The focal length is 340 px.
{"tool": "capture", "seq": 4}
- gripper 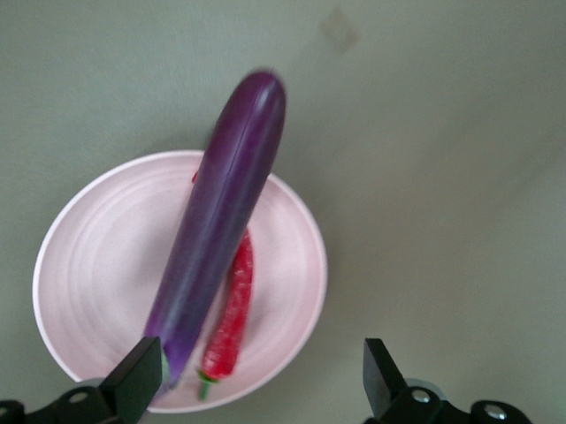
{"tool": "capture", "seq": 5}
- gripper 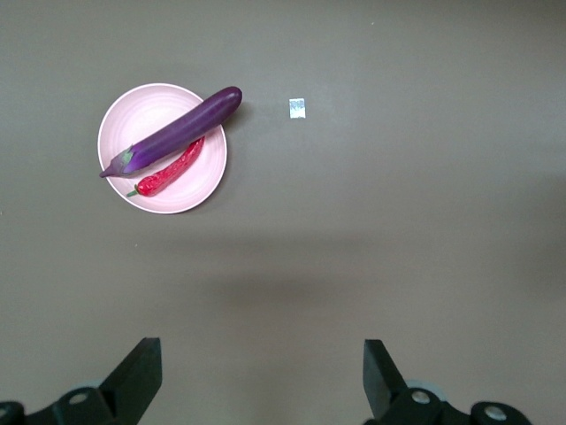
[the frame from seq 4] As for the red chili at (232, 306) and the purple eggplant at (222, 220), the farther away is the red chili.
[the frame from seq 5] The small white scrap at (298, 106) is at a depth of 54.9 centimeters.
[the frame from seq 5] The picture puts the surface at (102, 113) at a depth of 54.4 centimeters.
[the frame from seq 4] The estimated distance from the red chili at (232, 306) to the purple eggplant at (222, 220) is 8.8 centimeters.
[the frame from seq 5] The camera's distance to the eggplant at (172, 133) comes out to 49.4 centimeters.
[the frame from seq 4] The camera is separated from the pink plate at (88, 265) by 23.9 centimeters.
